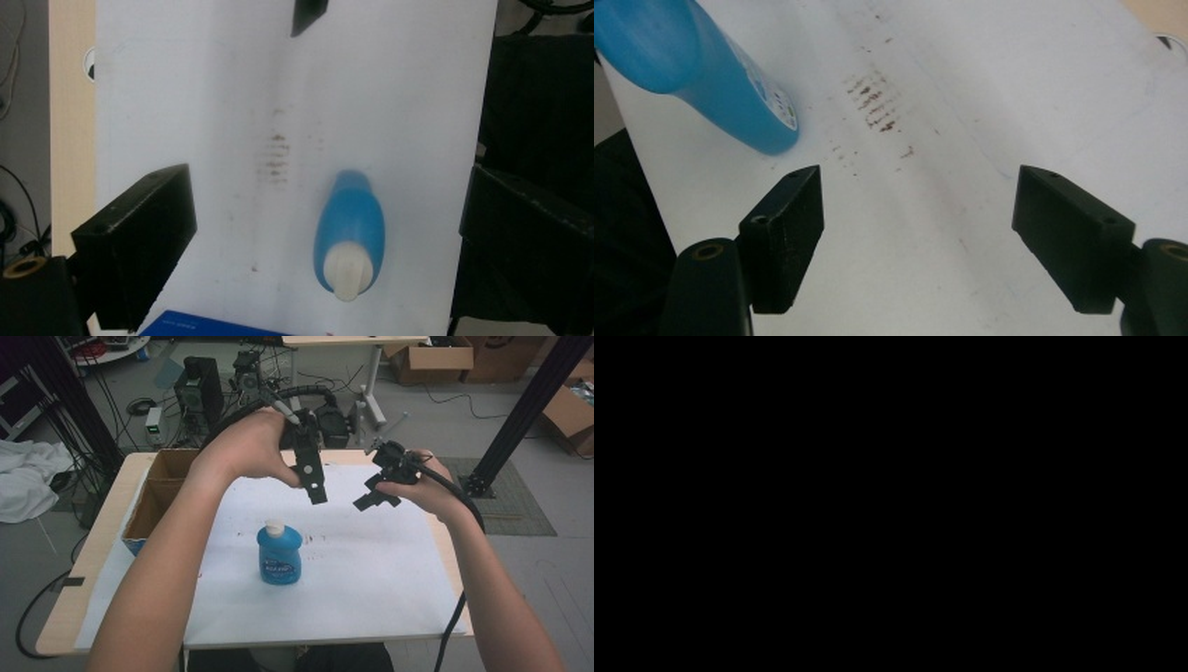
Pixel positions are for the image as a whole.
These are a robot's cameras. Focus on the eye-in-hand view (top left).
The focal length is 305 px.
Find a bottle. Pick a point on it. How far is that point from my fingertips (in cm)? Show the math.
Where the fingertips would meet: pixel (322, 187), depth ≈ 11.4 cm
Bottle: pixel (350, 234), depth ≈ 21.4 cm
Ahead = object depth − fingertip depth = 21.4 − 11.4 = 10.0 cm
Right of the fingertips ≈ 2.8 cm
Down from the fingertips ≈ 3.9 cm
Distance = √(ahead² + right² + down²) = √(10.0² + 2.8² + 3.9²) = 11.1 cm
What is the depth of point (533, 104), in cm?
44.3
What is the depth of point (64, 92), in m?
0.457
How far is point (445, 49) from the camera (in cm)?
34.9
